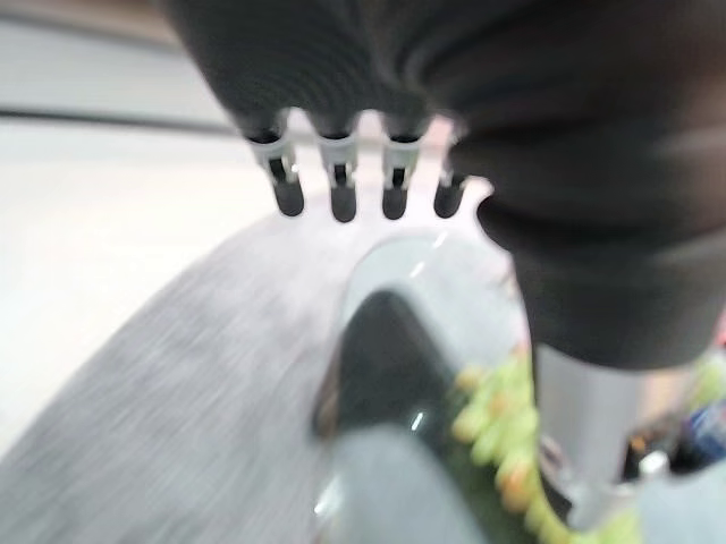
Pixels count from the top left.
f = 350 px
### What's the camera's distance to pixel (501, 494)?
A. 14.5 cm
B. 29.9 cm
B. 29.9 cm

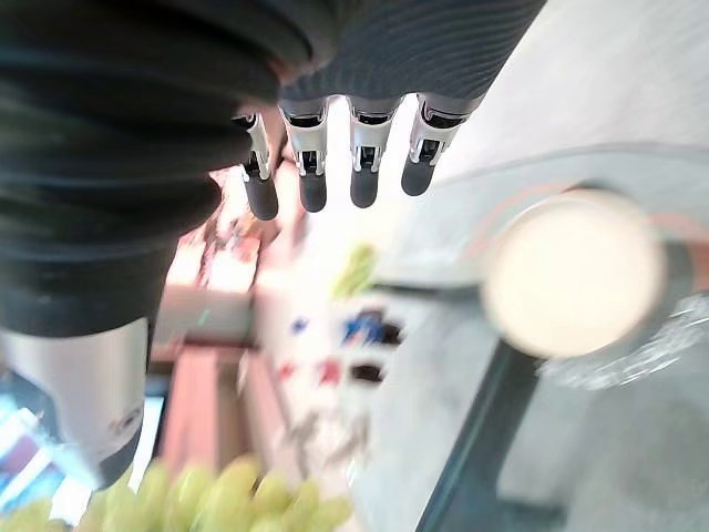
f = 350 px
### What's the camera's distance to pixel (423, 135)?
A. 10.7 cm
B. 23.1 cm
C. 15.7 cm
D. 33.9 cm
C. 15.7 cm

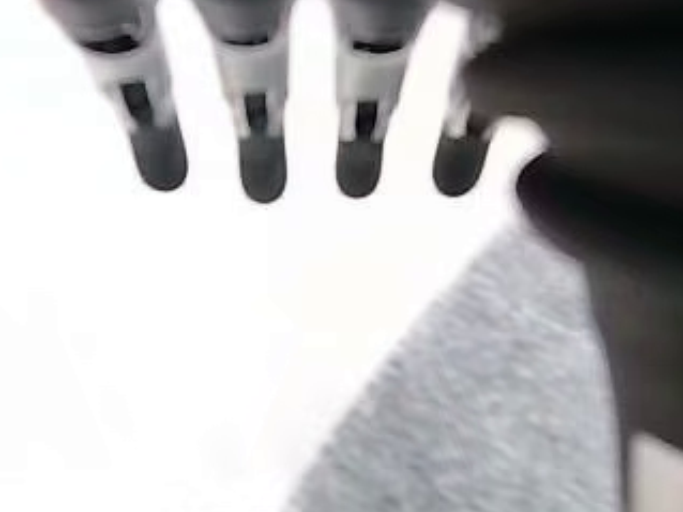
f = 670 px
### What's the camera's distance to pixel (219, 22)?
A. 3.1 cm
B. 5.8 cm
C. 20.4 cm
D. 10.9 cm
D. 10.9 cm

